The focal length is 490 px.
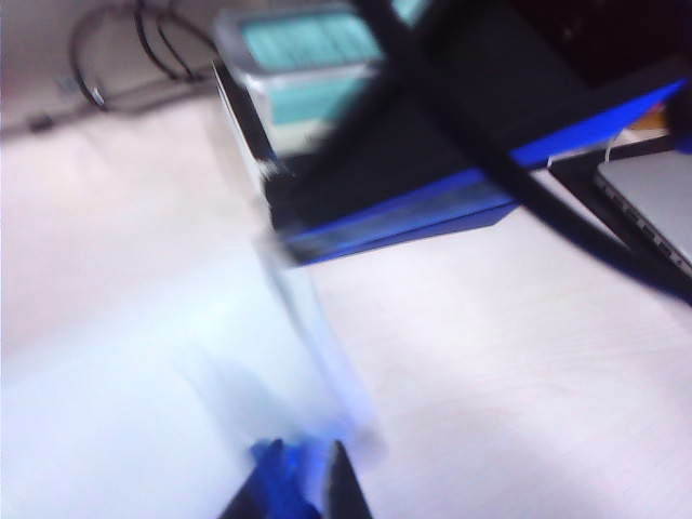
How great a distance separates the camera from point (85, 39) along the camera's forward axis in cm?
49.5

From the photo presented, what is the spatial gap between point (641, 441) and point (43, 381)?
0.377m

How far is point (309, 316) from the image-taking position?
1.180 feet

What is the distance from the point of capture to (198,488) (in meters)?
0.274

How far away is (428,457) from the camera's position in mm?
292

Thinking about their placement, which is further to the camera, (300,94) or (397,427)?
(300,94)

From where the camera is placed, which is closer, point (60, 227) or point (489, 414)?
point (489, 414)

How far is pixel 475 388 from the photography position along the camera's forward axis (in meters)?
0.325

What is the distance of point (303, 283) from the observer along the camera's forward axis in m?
0.380

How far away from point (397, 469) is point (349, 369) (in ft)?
0.234

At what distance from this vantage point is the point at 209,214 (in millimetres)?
430

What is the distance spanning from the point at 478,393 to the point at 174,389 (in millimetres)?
196

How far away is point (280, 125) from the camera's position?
1.333ft

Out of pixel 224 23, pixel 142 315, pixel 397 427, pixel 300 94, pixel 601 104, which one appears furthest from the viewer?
pixel 224 23

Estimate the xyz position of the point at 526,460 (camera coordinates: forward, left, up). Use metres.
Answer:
(0.294, -0.102, -0.119)

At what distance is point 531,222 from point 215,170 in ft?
0.982

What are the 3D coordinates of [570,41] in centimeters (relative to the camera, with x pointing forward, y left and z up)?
(10.0, -4.4, 4.4)

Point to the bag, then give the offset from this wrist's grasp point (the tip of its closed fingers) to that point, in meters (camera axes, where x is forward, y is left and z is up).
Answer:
(314,346), offset (0.246, 0.019, -0.022)

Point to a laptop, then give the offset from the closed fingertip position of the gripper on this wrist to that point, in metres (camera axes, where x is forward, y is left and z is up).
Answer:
(649, 205), offset (0.336, -0.266, 0.086)
